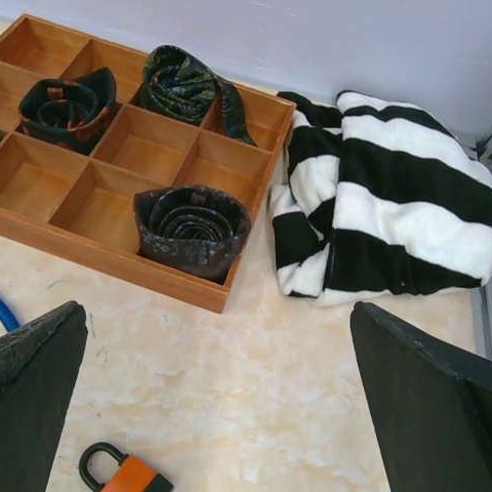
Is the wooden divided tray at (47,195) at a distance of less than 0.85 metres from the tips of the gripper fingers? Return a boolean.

True

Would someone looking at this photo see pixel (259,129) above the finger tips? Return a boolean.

True

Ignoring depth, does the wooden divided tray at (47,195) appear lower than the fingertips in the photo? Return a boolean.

False

